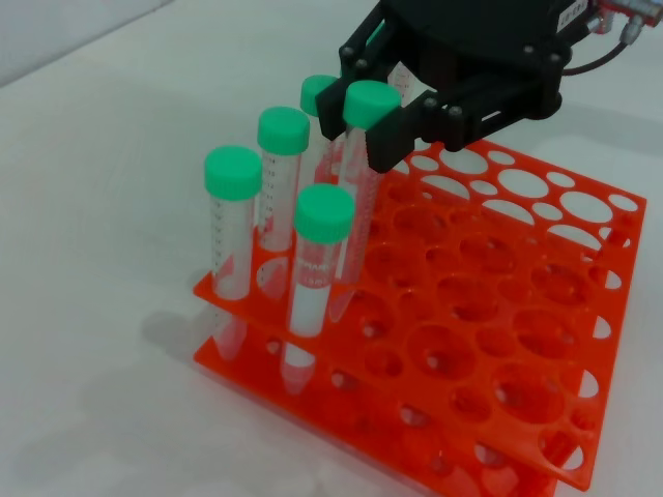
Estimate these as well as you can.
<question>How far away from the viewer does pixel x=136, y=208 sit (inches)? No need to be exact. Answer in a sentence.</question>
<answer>From where the picture was taken, pixel x=136, y=208 is about 15 inches away.</answer>
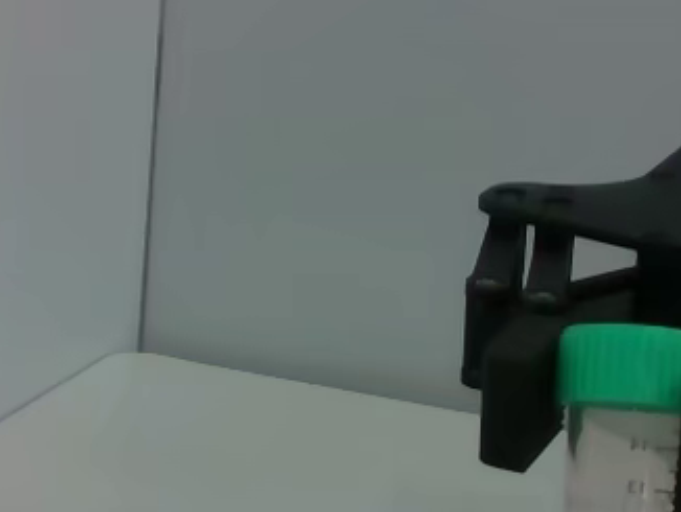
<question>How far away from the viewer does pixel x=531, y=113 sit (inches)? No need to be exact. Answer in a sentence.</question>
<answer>From where the picture was taken, pixel x=531, y=113 is about 32 inches away.</answer>
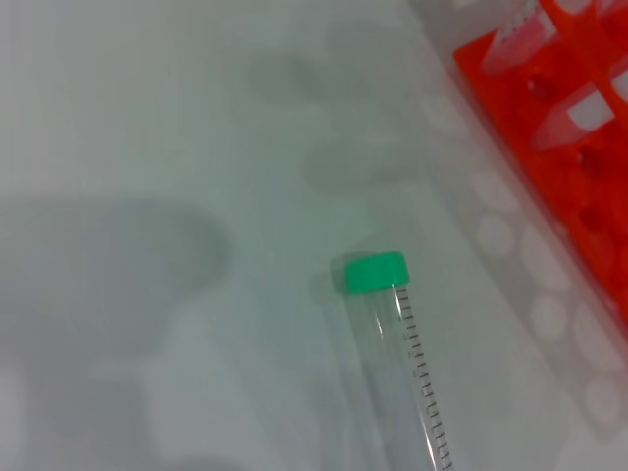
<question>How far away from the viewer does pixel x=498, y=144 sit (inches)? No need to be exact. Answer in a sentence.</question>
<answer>From where the picture was taken, pixel x=498, y=144 is about 9 inches away.</answer>
